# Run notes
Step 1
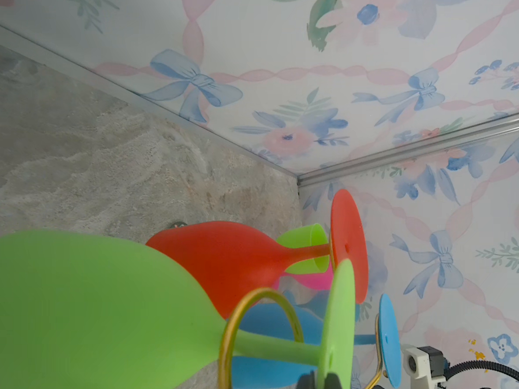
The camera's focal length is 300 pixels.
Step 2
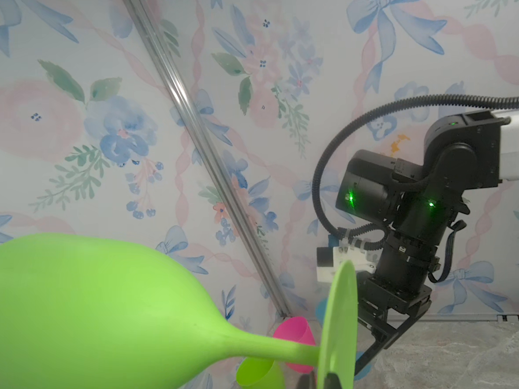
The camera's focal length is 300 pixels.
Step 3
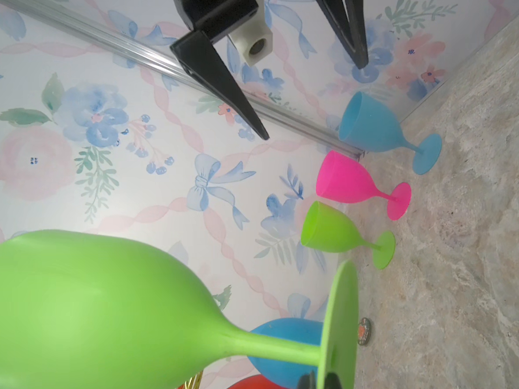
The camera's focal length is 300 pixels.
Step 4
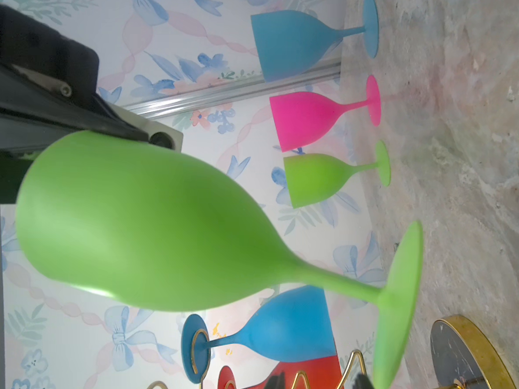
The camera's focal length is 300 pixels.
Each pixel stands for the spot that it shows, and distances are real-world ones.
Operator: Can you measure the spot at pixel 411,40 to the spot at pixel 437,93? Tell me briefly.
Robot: Approximately 7.5 cm.
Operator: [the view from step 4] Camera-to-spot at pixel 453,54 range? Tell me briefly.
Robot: 22.8 cm from the camera.
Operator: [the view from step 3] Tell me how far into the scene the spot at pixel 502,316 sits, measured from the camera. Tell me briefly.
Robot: It's about 27.7 cm away.
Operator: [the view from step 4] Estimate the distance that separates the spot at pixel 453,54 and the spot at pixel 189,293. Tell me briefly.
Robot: They're about 25.8 cm apart.
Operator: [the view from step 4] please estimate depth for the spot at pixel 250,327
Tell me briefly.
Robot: Looks like 34.7 cm.
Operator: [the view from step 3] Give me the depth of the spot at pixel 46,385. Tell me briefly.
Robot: Around 10.7 cm.
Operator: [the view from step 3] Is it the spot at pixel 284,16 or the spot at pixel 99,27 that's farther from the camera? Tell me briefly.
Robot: The spot at pixel 99,27, I'd say.
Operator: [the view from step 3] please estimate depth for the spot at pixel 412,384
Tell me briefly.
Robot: That's 37.2 cm.
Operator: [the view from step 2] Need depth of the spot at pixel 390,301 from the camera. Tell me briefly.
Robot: Maybe 28.9 cm.
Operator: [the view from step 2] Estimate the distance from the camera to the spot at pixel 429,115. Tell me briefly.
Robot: Roughly 54.5 cm.
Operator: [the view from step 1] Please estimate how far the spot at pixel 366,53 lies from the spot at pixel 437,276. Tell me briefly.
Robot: Roughly 55.5 cm in a straight line.
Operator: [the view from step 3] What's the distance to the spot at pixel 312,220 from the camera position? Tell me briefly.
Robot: It's 56.3 cm away.
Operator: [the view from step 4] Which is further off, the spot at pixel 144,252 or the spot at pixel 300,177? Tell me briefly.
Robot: It's the spot at pixel 300,177.
